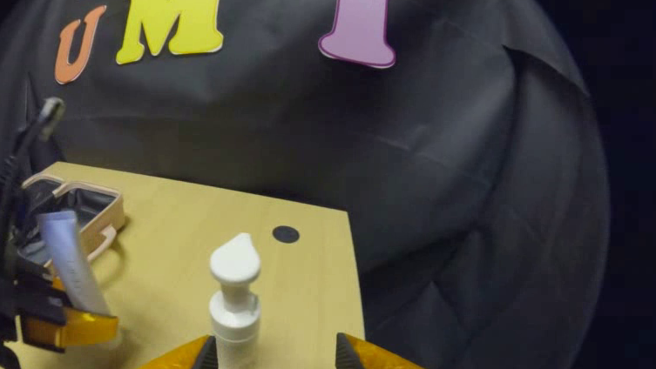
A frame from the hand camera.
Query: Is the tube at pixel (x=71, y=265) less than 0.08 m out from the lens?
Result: No.
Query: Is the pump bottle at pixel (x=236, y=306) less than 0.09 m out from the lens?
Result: No.
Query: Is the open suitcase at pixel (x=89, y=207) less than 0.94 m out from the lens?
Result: Yes.
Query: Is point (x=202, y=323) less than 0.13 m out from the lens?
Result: No.
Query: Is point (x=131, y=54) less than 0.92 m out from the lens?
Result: Yes.
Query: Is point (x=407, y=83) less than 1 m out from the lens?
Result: Yes.
